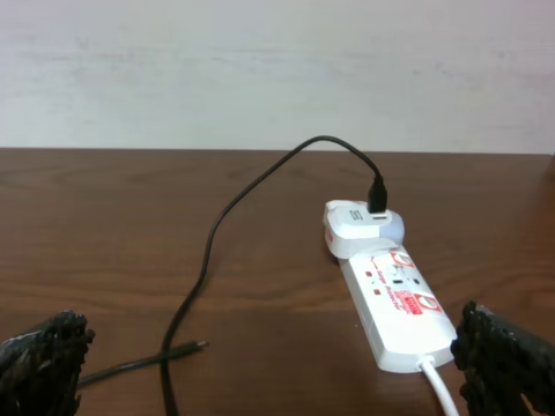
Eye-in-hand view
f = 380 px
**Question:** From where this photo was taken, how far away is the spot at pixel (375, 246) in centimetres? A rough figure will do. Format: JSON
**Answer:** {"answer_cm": 35}

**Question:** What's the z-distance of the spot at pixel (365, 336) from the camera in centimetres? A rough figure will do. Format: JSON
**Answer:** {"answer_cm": 30}

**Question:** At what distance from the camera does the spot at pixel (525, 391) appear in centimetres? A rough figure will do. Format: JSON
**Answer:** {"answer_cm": 7}

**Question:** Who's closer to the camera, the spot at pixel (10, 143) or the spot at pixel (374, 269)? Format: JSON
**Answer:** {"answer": "spot at pixel (374, 269)"}

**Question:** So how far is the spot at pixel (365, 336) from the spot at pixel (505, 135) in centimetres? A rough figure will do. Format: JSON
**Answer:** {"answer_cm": 53}

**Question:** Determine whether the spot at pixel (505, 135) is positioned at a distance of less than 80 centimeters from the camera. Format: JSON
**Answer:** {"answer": true}

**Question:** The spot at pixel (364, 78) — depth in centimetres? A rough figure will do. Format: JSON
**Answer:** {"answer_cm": 58}

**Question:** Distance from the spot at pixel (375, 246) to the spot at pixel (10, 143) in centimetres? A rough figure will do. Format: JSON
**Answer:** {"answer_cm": 57}

